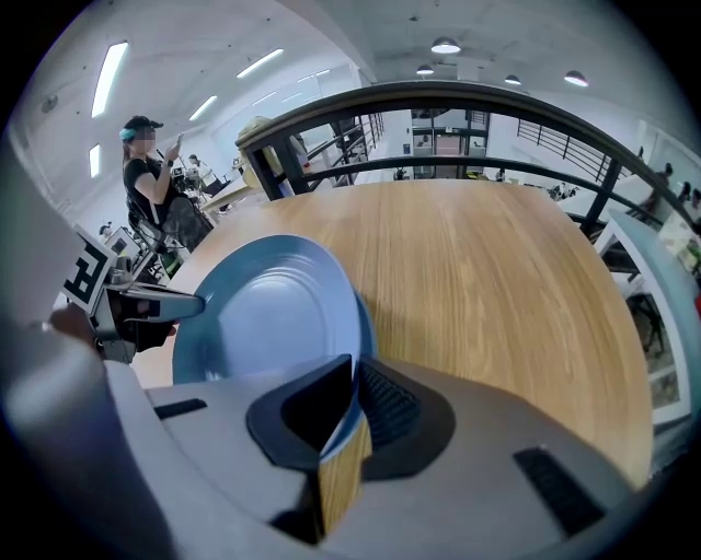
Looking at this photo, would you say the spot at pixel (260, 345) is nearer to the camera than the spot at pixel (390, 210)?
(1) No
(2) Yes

(2) Yes

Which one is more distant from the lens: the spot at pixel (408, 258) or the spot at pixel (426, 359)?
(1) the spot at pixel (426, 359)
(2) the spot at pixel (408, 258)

(2) the spot at pixel (408, 258)

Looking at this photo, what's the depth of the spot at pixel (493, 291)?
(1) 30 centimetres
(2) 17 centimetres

(2) 17 centimetres

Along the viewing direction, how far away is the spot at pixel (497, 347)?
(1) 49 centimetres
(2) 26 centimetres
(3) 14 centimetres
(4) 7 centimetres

(3) 14 centimetres

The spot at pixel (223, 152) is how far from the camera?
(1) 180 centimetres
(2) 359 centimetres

(2) 359 centimetres

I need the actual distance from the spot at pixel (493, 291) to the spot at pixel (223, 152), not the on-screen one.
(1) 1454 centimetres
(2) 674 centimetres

(2) 674 centimetres

